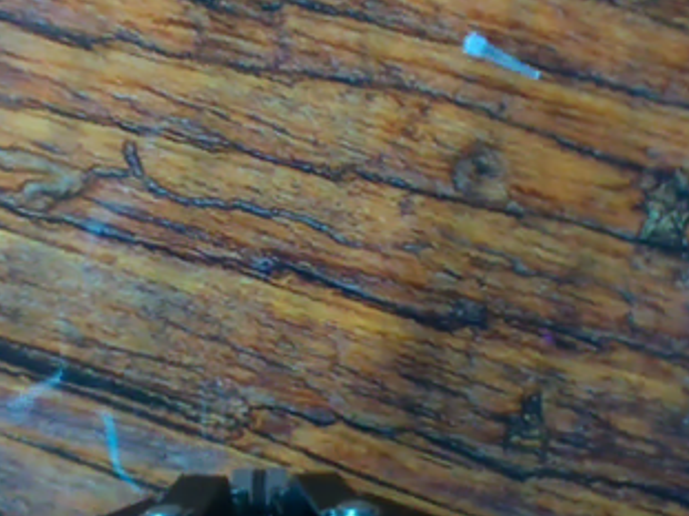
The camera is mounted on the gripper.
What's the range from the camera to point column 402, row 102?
~29.5 cm.
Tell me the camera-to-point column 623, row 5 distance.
~30.3 cm.
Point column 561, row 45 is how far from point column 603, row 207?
~5.0 cm.
